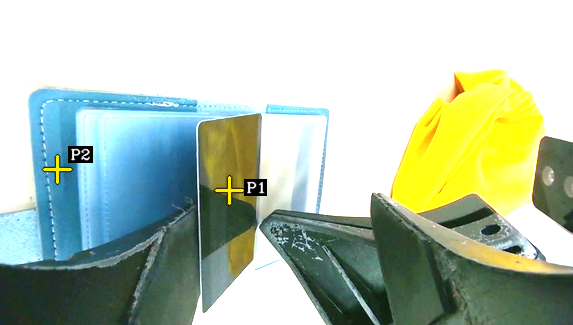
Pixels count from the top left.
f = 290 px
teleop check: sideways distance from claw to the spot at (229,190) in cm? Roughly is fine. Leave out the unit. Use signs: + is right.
-3
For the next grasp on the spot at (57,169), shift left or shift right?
left
